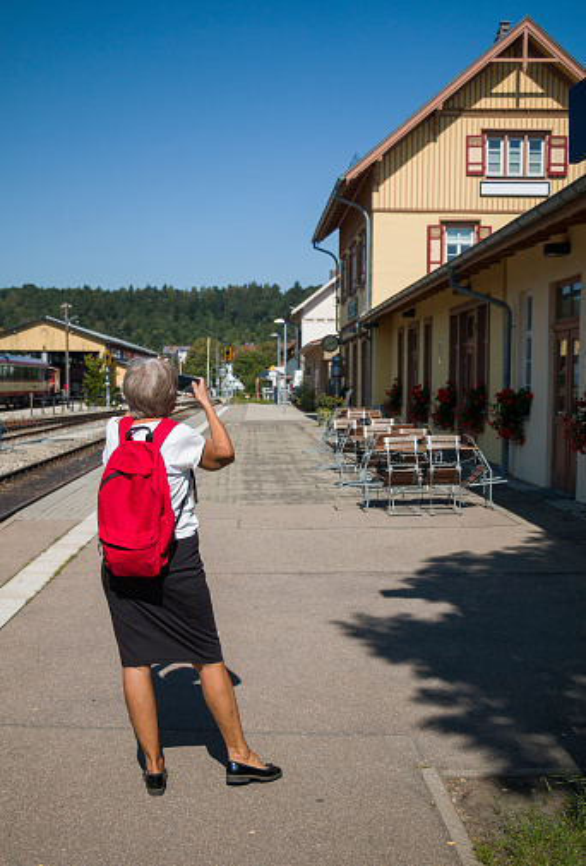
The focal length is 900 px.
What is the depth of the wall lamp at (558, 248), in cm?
1120.3
